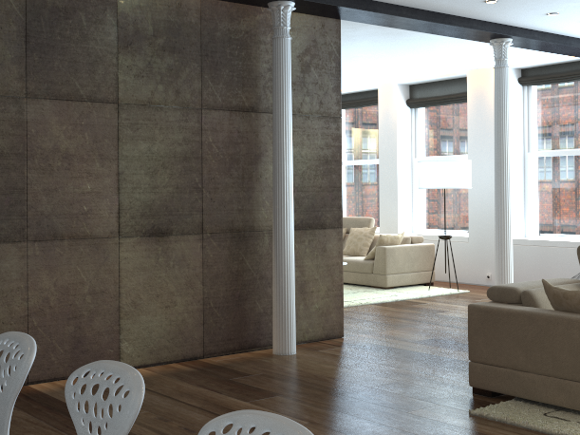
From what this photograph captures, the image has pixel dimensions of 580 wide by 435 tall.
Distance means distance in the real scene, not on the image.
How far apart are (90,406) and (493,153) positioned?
10.0m

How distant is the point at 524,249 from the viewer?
11.4m

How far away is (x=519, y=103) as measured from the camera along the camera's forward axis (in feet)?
38.3

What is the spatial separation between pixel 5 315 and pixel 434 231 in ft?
27.7

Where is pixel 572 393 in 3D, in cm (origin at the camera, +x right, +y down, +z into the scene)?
(164, 102, 504)

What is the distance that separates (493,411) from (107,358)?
2.79 meters

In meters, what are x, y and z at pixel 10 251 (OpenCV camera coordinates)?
(-1.92, 0.23, 5.73)

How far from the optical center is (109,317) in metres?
6.22

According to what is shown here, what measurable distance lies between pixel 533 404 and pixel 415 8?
153 inches

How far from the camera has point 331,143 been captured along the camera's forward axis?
7622 mm

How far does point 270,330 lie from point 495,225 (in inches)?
117

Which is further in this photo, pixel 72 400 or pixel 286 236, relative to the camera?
pixel 286 236

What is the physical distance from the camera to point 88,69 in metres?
6.07

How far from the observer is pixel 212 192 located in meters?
6.79

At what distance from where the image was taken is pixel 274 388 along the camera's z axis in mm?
5743

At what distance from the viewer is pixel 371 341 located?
24.8 ft

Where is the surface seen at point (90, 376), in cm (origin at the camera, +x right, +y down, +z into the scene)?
(-59, 47, 248)

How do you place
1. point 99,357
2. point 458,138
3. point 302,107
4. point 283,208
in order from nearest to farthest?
point 99,357
point 283,208
point 302,107
point 458,138

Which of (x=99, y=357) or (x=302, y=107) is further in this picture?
(x=302, y=107)

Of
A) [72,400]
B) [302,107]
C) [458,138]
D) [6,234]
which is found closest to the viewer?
[72,400]

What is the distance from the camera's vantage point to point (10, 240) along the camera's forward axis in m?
5.73

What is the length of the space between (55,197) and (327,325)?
2845mm
